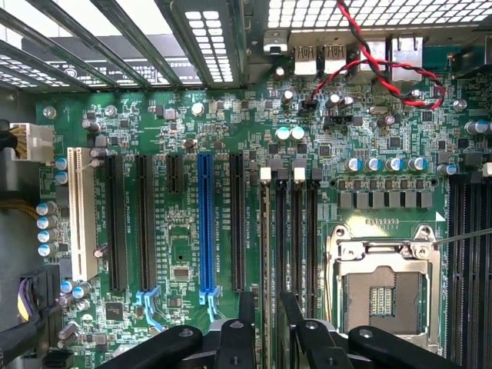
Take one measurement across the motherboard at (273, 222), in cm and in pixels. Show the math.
Physical span ≈ 27.4 cm
Opposite edges: (40, 230), (451, 217)
Span in pixels = √((451 - 40)² + (230 - 217)²) = 411 px
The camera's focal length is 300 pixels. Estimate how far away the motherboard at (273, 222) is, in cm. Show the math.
Depth = focal length × physical span / span in pixels = 300 × 27.4 / 411 = 20.0 cm
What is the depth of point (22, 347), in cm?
14.9
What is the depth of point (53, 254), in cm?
20.6
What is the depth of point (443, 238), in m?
0.200
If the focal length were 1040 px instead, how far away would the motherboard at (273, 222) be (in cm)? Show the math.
Depth = focal length × physical span / span in pixels = 1040 × 27.4 / 411 = 69.3 cm
